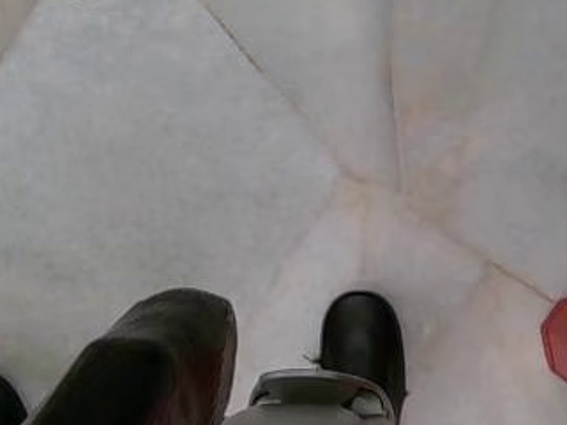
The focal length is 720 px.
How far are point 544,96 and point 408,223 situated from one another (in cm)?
16.6

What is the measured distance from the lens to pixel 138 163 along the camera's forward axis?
67.1 centimetres

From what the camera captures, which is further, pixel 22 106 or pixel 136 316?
pixel 22 106

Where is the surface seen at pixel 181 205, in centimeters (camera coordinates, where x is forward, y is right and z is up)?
(66.3, -9.1, 0.5)

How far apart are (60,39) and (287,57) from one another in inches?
8.29

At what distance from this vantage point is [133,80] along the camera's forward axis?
0.68 meters

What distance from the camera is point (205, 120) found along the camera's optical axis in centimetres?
66.3

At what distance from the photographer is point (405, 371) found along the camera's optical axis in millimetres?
624

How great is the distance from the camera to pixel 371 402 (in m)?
0.37

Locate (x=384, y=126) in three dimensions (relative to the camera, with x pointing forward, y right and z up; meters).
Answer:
(0.638, 0.092, 0.077)

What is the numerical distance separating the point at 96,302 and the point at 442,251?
1.045 ft

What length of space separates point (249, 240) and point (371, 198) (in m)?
0.12

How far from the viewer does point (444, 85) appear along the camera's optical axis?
63.1 centimetres

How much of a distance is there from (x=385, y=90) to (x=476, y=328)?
0.23m

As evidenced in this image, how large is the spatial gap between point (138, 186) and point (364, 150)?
209mm

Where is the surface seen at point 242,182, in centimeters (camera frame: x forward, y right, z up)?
(65.5, -3.5, 2.6)

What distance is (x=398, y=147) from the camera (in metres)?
0.64

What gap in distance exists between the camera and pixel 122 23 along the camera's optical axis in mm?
679

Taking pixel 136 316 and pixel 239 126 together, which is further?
pixel 239 126

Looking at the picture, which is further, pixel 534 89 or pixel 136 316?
pixel 534 89

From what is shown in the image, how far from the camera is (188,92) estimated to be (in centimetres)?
66.7
